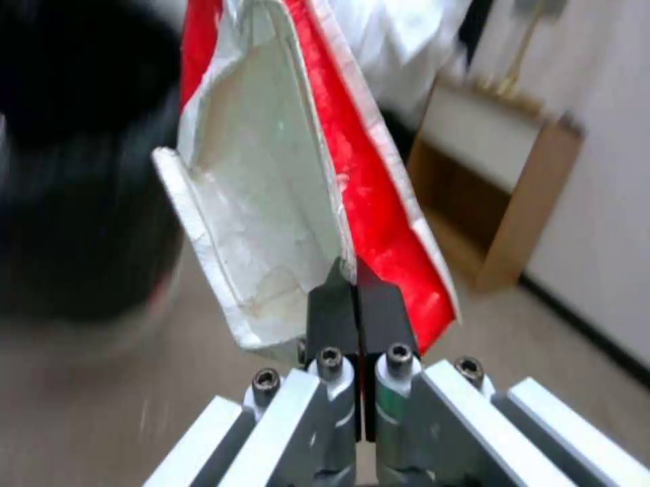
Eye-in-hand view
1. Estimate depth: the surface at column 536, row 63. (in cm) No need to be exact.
118 centimetres
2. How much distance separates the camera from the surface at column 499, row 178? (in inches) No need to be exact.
38 inches
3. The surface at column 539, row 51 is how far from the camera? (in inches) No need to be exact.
46 inches
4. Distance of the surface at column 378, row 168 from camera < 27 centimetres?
yes
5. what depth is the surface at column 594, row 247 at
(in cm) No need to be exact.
106 centimetres
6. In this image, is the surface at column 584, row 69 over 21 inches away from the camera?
yes
